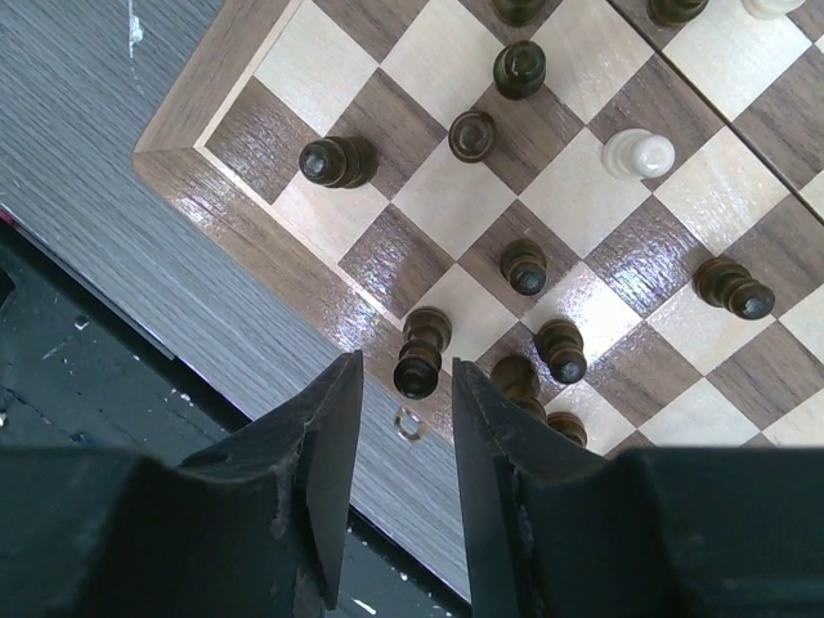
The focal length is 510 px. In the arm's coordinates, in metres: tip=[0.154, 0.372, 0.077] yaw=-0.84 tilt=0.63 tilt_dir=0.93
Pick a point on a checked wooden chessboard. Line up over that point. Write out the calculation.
Checked wooden chessboard: at (285, 74)
Where the gripper would land: (404, 369)
Gap right in the image ≈ -0.044 m
Gap up in the image ≈ 0.088 m
Image right, in the arm's axes = (cos(yaw), sin(yaw)) = (cos(-0.84), sin(-0.84)) = (0.667, -0.745)
Image up, in the arm's axes = (-sin(yaw), cos(yaw)) = (0.745, 0.667)
Move = gap right × image right + gap up × image up = -0.044 × (0.667, -0.745) + 0.088 × (0.745, 0.667) = (0.036, 0.091) m
New position = tip + move = (0.154, 0.372) + (0.036, 0.091) = (0.190, 0.463) m
Distance to move = √(0.036² + 0.091²) = 0.098 m
Lined up before the move (within 0.02 m)? 0.098 ≥ 0.02, so no
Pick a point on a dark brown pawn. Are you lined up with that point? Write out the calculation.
Dark brown pawn: at (428, 328)
Where the gripper would land: (404, 369)
Gap right in the image ≈ 0.005 m
Gap up in the image ≈ 0.007 m
Image right, in the arm's axes = (cos(yaw), sin(yaw)) = (cos(-0.84), sin(-0.84)) = (0.667, -0.745)
Image up, in the arm's axes = (-sin(yaw), cos(yaw)) = (0.745, 0.667)
Move = gap right × image right + gap up × image up = 0.005 × (0.667, -0.745) + 0.007 × (0.745, 0.667) = (0.009, 0.001) m
New position = tip + move = (0.154, 0.372) + (0.009, 0.001) = (0.163, 0.373) m
Distance to move = √(0.009² + 0.001²) = 0.009 m
Lined up (within 0.02 m)? 0.009 < 0.02, so yes
